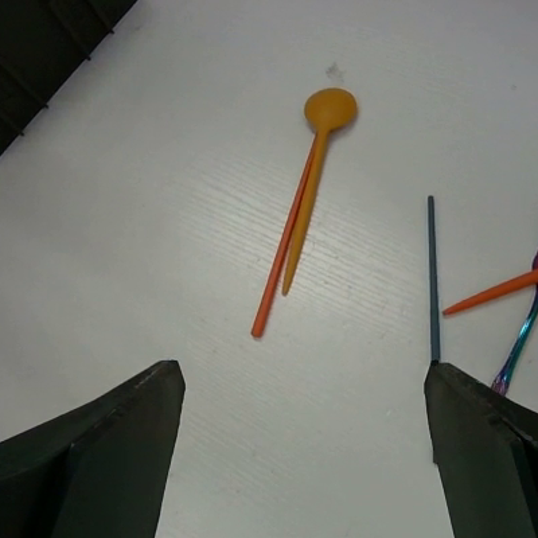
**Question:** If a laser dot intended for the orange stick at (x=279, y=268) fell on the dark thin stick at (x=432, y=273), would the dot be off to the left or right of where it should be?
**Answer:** right

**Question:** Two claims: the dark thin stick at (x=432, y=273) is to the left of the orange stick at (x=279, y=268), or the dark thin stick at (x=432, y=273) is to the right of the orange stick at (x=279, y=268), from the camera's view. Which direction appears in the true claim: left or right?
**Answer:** right

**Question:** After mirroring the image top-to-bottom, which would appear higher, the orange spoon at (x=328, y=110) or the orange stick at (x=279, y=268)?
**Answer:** the orange stick

